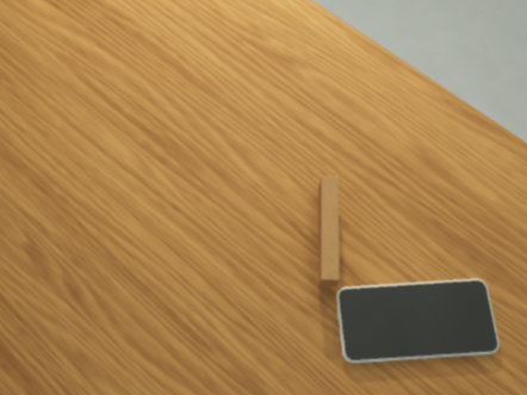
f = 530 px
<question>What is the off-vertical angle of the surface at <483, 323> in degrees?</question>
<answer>90°.</answer>
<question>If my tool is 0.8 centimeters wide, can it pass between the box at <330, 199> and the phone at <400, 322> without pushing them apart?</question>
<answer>No.</answer>
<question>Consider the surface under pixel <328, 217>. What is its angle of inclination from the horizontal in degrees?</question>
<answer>1°.</answer>
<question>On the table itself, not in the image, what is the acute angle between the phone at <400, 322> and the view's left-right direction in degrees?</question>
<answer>4°.</answer>
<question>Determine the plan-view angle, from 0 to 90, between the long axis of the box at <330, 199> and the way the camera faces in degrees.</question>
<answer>3°.</answer>
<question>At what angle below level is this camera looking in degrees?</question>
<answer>69°.</answer>
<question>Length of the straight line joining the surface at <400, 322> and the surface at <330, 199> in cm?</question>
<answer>13.4 centimeters.</answer>
